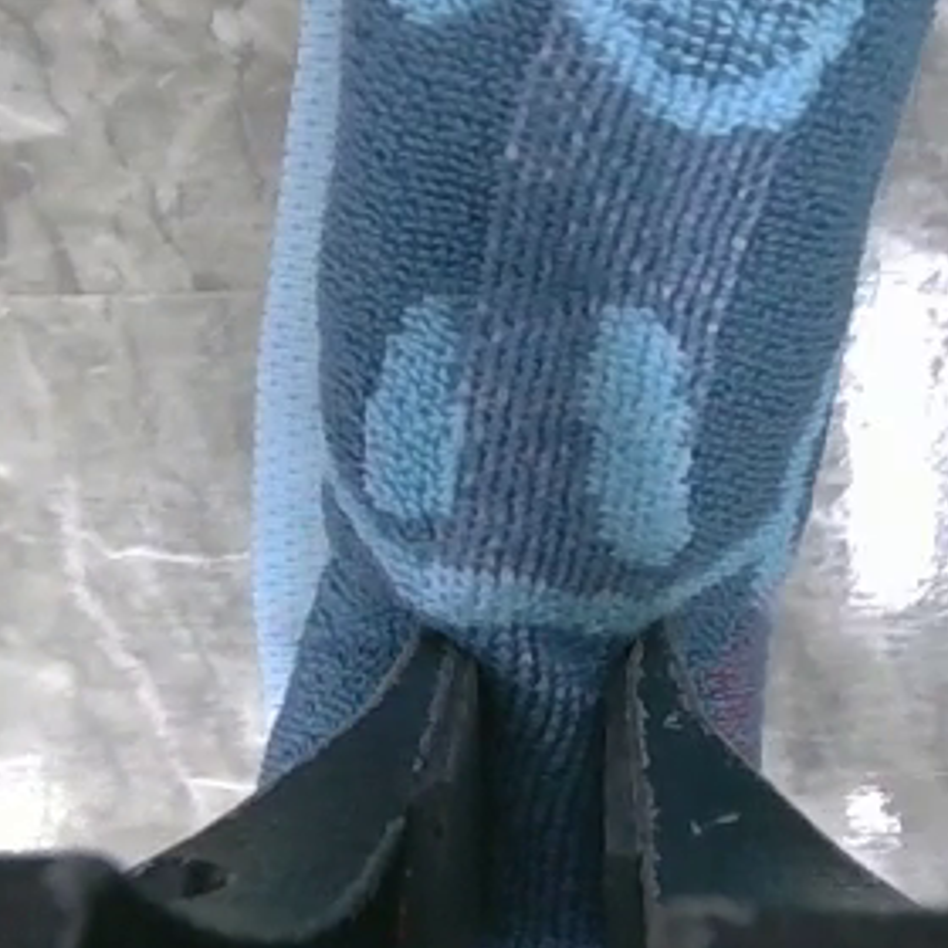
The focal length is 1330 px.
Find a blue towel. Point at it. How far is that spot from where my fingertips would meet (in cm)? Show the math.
Where the fingertips would meet: pixel (565, 637), depth: about 14.9 cm
Blue towel: pixel (617, 15), depth: about 10.7 cm
Forward = object depth - fingertip depth = 10.7 - 14.9 = -4.2 cm
Right of the fingertips: about 0.6 cm
Down from the fingertips: about -5.5 cm
Straight-line distance = sqrt(forward^2 + right^2 + down^2) = sqrt((-4.2)^2 + 0.6^2 + (-5.5)^2) = 6.9 cm
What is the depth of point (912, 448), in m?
0.174
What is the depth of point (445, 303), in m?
0.118
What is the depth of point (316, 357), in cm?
13.1
